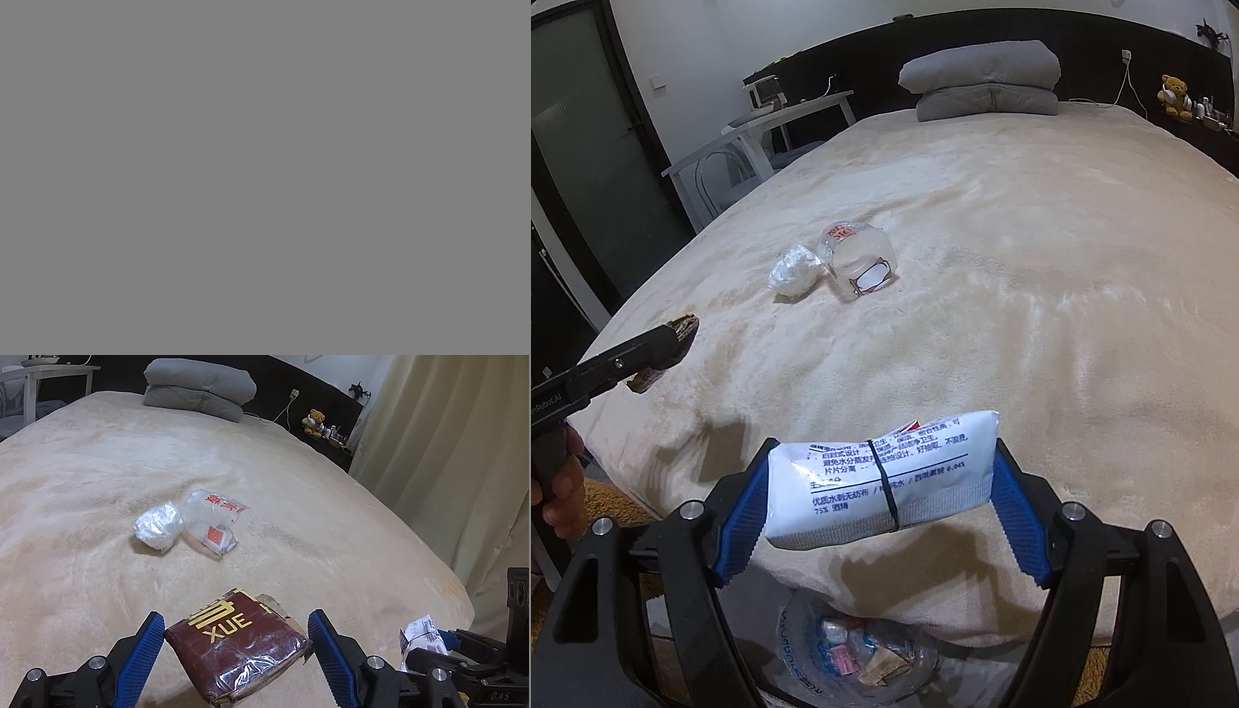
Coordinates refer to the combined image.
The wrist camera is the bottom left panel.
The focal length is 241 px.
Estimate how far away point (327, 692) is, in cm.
21.3
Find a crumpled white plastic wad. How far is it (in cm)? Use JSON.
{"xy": [158, 526], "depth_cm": 26.0}
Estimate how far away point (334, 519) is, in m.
0.523
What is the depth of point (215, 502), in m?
0.287
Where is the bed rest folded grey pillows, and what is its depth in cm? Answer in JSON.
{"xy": [197, 388], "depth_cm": 114.4}
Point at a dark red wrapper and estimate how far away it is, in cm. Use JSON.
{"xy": [236, 644], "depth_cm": 9.5}
